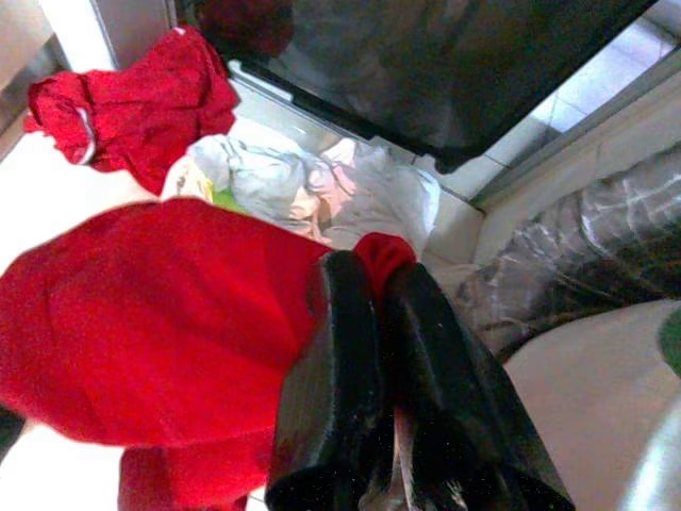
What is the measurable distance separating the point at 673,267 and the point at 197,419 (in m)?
0.265

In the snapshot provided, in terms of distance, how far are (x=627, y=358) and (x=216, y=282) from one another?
0.191 meters

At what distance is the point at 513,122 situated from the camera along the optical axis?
652 mm

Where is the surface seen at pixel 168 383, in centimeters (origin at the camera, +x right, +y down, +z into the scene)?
(-4.7, 3.8, 11.7)

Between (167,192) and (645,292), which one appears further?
(167,192)

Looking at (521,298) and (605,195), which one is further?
(521,298)

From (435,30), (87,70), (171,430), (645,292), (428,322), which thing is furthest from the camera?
(87,70)

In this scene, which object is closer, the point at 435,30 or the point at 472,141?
the point at 435,30

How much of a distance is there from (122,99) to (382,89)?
1.305 feet

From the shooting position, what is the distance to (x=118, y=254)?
0.431ft

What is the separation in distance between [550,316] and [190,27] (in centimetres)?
68.9

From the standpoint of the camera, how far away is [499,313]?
1.037ft

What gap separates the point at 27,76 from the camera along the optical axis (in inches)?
24.06

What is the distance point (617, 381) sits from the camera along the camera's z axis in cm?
18.8

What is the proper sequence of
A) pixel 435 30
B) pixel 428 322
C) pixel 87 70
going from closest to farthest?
pixel 428 322
pixel 435 30
pixel 87 70

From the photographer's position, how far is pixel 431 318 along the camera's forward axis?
0.226ft

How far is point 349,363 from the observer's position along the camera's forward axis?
0.062m

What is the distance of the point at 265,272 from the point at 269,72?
692 mm

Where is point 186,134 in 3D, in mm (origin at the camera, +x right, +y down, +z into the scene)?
(-242, -178, 674)

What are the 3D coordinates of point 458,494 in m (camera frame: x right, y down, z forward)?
(0.017, 0.036, 0.061)

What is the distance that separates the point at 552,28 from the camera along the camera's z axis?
49.1cm

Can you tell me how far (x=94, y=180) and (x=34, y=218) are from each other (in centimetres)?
9.9

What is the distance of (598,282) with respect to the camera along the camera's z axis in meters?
0.275
